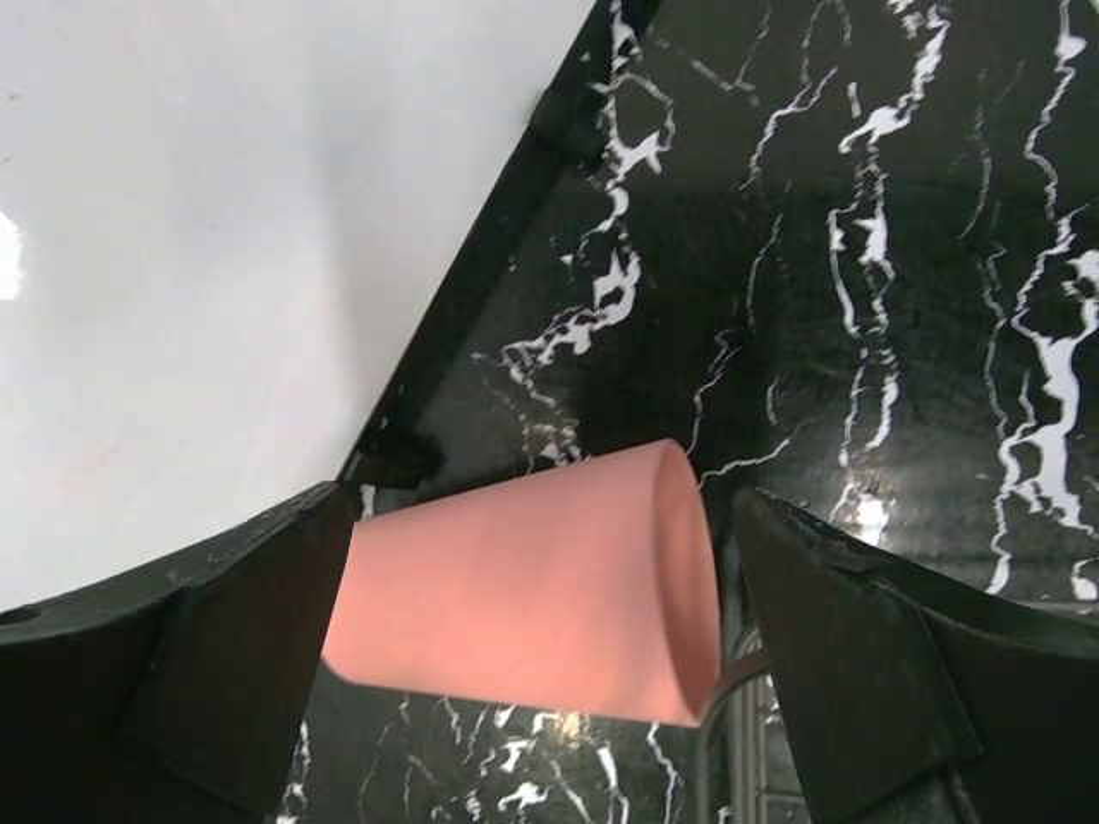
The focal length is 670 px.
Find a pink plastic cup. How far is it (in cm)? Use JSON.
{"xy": [533, 593], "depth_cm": 19.5}
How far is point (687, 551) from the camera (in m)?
0.226
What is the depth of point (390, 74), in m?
0.201
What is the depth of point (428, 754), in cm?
29.2
